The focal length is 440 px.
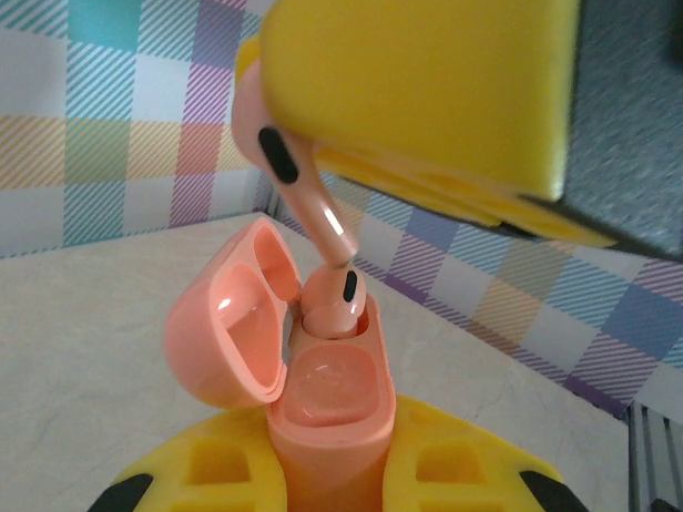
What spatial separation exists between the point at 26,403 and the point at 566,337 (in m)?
0.714

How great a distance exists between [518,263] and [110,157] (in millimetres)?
638

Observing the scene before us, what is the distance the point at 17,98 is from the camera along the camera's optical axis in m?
0.468

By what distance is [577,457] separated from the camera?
51.0cm

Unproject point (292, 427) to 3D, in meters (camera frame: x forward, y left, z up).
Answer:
(0.065, 0.007, -0.026)

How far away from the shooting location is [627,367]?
2.177ft

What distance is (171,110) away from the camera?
63.8 cm

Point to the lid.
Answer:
[232, 326]

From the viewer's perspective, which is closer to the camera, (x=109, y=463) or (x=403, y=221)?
(x=109, y=463)

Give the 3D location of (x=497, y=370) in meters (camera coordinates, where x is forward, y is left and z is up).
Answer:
(0.626, -0.224, -0.165)

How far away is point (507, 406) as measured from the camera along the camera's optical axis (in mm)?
557

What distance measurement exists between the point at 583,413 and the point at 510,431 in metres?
0.156

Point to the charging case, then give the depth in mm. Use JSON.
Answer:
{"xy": [332, 448], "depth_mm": 61}

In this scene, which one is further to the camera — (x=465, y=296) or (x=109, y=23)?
(x=465, y=296)

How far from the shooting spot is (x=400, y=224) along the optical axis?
2.667ft

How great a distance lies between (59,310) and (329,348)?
485 mm

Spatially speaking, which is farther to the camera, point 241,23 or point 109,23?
point 241,23

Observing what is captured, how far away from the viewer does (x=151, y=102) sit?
1.990 feet

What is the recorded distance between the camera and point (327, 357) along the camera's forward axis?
0.083 m
